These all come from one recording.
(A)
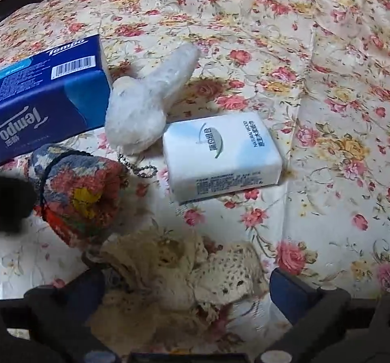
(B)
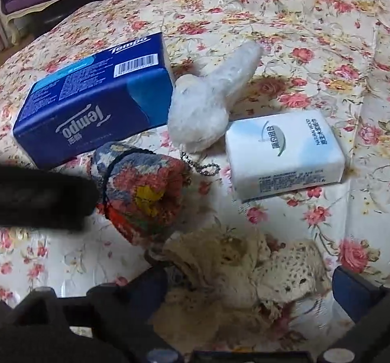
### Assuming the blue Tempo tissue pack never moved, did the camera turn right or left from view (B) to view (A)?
right

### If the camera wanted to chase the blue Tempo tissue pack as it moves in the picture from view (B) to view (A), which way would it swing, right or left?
left

